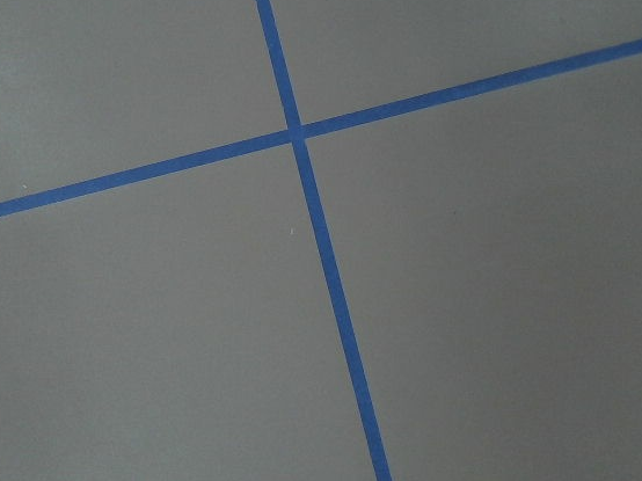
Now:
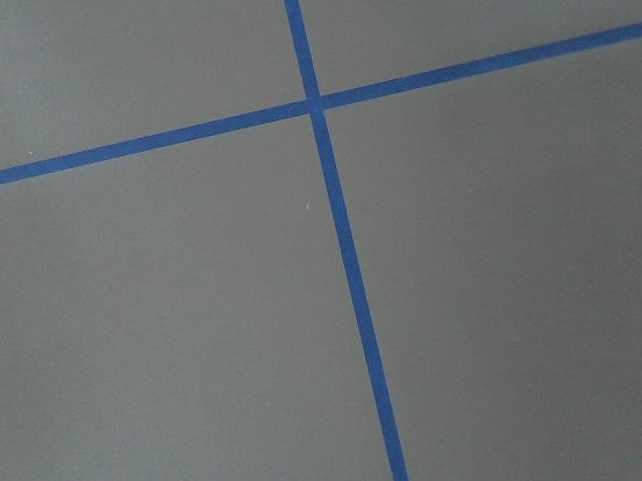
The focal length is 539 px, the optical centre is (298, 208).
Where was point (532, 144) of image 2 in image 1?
[505, 166]
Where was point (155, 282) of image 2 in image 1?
[147, 308]
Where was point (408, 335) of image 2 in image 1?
[392, 353]
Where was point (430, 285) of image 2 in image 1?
[412, 305]
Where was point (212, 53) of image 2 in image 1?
[197, 87]
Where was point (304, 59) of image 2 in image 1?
[285, 91]
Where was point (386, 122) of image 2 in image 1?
[365, 149]
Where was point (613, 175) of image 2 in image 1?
[584, 194]
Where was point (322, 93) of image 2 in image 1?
[303, 122]
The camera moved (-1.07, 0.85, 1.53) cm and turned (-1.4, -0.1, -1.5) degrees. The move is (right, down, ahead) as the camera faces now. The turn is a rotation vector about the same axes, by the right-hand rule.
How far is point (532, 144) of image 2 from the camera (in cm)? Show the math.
In image 1: (505, 166)
Lens distortion: small
Corrected for the turn = (505, 166) rotated by (1.4, 0.1, 1.5) degrees = (508, 158)
Parallax in x = 508 - 532 = -24 px
Pixels from centre = 508 - 298 = 210 px
Depth = (focal length * move right - pixels from centre * move ahead) / parallax = (539 * (-1.07) - 210 * 1.53) / (-24) = (-576.73 - 321.3) / (-24) = -898.03 / (-24) = 37.4 cm
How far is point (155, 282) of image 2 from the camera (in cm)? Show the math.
In image 1: (147, 308)
Lens distortion: small
Corrected for the turn = (147, 308) rotated by (1.4, 0.1, 1.5) degrees = (146, 290)
Parallax in x = 146 - 155 = -9 px, too small to triangulate
Depth by eye: about 37.2 cm
